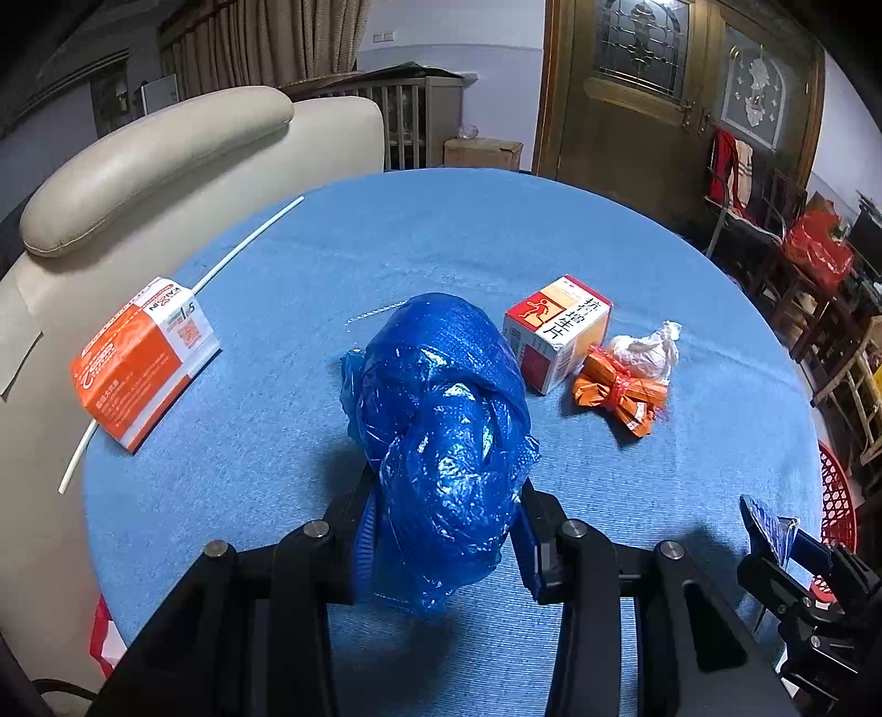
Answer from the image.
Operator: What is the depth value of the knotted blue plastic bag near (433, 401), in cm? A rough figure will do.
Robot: Roughly 9 cm.
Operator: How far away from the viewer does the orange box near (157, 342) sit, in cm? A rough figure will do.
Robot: Roughly 20 cm.
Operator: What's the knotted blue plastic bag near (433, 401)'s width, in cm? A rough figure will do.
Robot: Roughly 5 cm.
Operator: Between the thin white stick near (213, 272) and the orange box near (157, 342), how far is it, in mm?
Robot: Roughly 198 mm.
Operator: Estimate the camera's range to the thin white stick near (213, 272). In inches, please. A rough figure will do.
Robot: Roughly 14 in.
